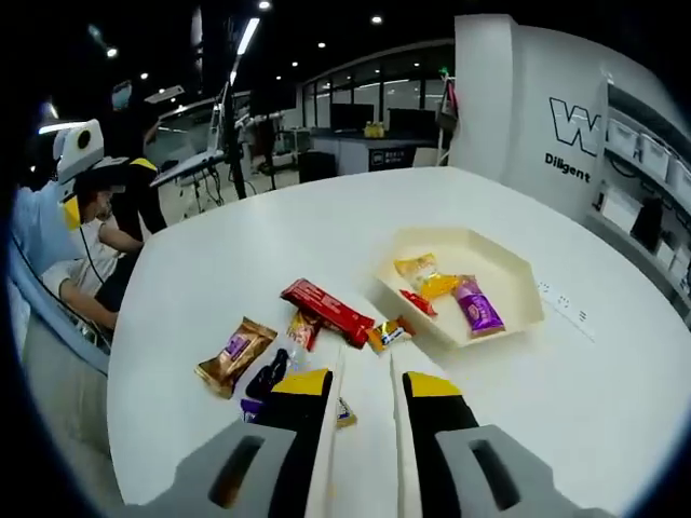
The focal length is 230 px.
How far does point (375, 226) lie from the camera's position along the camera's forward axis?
40.1 cm

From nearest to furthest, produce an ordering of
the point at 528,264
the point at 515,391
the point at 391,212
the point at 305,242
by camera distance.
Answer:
the point at 515,391, the point at 528,264, the point at 305,242, the point at 391,212

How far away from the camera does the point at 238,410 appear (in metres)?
0.146

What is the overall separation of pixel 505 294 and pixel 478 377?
0.134 metres

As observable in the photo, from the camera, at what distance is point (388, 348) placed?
0.669 feet

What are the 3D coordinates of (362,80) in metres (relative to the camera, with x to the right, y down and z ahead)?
(0.091, -3.939, 3.523)

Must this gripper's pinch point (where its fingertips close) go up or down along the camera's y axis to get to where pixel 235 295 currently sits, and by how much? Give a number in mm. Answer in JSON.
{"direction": "up", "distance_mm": 24}

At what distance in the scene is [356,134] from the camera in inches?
89.39

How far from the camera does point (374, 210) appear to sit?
0.458 metres

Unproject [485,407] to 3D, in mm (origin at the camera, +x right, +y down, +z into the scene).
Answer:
(109, 118, 148)

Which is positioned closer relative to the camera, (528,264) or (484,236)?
(528,264)

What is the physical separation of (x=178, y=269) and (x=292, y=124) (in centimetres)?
548.5

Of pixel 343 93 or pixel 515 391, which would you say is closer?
pixel 515 391

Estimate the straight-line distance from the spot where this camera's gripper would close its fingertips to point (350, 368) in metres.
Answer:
0.070

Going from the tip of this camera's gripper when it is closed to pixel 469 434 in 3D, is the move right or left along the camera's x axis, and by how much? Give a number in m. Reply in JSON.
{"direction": "right", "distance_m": 0.024}

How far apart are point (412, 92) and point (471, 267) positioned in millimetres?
4004

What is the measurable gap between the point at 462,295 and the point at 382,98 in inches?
180.19

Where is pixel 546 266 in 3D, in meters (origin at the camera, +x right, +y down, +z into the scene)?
(0.344, -0.008, 0.312)

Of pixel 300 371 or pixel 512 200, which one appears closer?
pixel 300 371

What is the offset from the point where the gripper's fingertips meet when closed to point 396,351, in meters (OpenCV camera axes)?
(0.025, 0.020, 0.073)

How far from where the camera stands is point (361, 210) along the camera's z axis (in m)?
0.458

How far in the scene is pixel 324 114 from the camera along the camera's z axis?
458.6 cm

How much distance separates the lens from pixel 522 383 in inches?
6.22

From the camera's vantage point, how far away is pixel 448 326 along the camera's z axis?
21.7cm

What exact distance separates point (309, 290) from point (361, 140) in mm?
2146

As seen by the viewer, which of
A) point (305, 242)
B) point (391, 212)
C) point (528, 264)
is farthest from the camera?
point (391, 212)

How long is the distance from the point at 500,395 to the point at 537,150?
2588 mm
